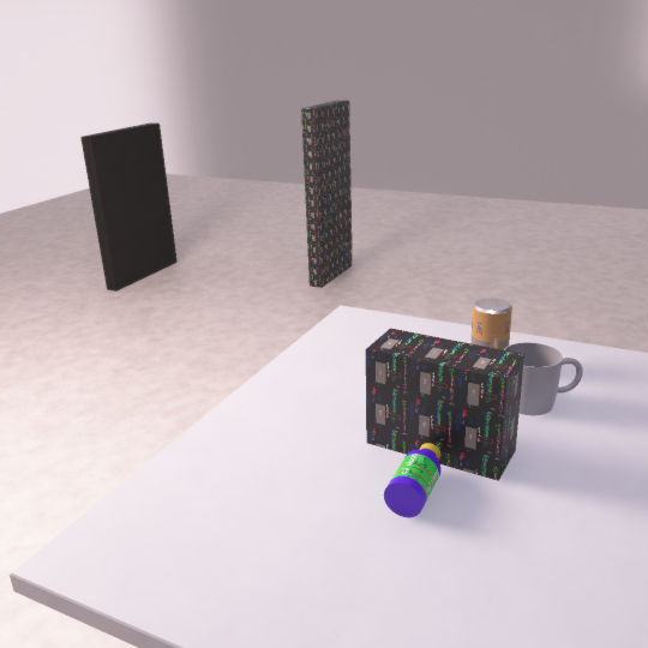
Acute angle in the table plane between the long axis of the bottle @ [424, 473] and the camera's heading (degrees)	26
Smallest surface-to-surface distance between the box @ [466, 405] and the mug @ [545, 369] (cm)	9.8
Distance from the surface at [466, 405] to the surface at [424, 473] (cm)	10.9
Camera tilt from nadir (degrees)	66
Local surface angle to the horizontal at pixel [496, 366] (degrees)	0
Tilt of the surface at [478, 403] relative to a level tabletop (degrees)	90
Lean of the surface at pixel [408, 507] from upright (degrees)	0
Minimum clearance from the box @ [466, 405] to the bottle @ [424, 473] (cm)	1.3
